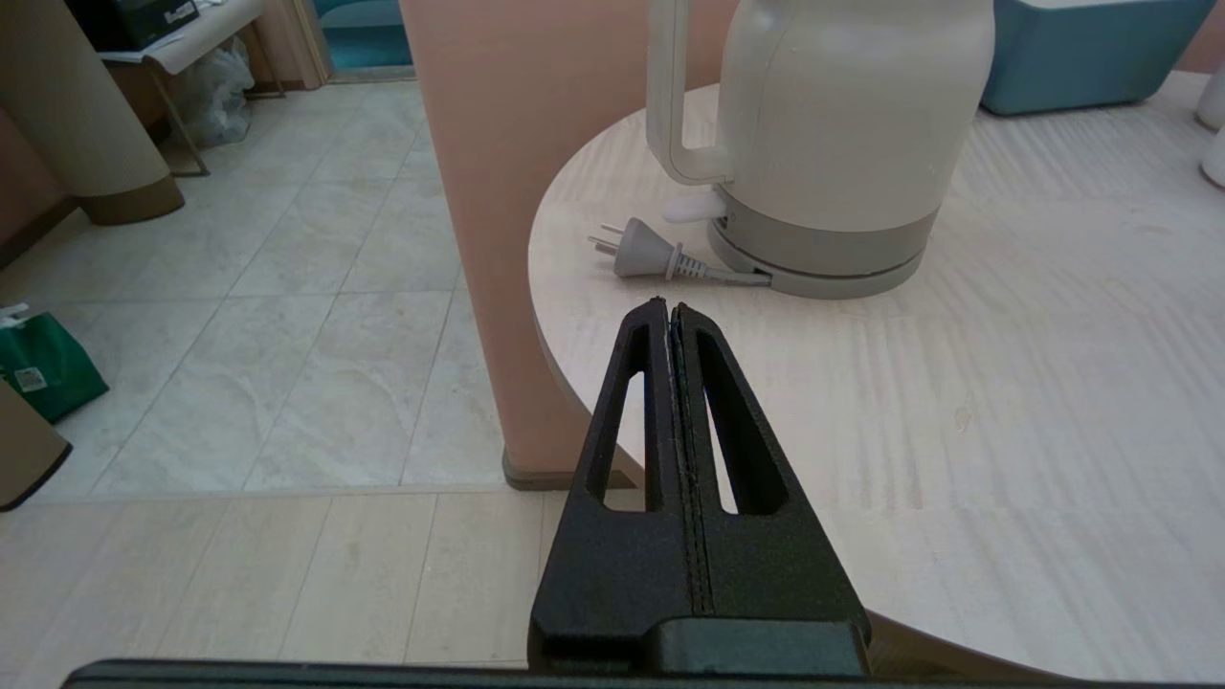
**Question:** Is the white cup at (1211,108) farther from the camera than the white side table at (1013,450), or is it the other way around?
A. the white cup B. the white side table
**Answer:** A

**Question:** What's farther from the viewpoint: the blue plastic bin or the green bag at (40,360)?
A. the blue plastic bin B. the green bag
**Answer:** B

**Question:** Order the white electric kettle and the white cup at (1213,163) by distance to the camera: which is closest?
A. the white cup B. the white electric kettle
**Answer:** B

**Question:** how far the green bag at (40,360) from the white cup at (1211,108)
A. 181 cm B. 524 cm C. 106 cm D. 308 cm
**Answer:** A

